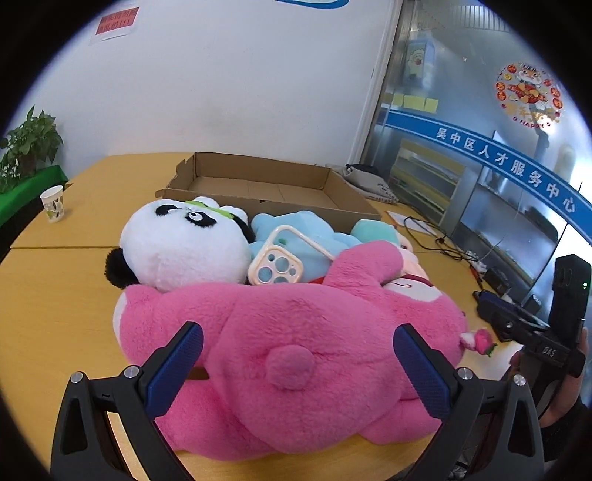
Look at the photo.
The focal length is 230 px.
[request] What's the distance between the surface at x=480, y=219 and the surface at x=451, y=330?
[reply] 0.745 meters
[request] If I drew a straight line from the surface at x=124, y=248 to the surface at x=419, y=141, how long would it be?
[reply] 1.155 meters
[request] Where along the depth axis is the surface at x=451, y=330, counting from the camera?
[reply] 0.177 meters
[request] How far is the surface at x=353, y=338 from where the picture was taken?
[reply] 0.147 meters
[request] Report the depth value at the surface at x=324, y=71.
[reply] 0.841 meters
